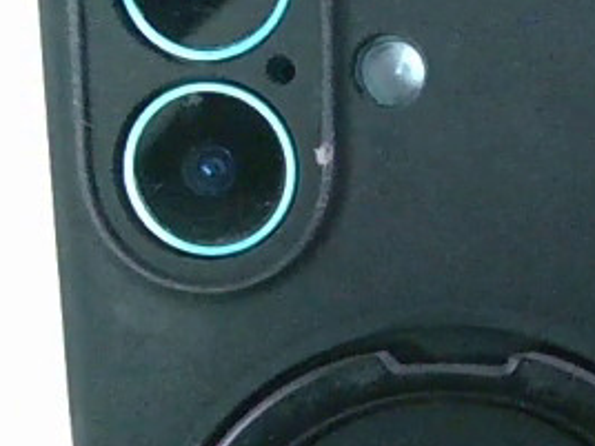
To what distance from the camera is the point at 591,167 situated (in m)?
0.073

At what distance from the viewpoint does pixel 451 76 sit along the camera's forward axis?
7.5 centimetres

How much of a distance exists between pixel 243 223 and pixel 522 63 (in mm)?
28

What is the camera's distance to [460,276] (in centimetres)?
7.5

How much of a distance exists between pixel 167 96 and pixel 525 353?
3.9 cm

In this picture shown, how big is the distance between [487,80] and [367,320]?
0.023m

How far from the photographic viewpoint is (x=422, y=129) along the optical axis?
0.076 meters

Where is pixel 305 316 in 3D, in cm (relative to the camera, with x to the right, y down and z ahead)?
(0.1, 0.8, 7.8)

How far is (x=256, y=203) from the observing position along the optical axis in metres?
0.079

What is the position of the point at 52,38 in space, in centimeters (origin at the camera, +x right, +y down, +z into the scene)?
(-2.1, -1.6, 8.2)

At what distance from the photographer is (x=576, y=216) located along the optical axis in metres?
0.074

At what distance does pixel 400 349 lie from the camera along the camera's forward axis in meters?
0.076

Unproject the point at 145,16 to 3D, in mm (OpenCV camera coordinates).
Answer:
(-13, -18, 79)

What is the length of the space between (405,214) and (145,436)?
32mm

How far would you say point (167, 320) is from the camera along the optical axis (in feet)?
0.268

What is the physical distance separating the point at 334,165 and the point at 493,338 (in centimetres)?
2.1

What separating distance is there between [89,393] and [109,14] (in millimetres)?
34

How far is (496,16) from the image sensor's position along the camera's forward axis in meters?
0.074
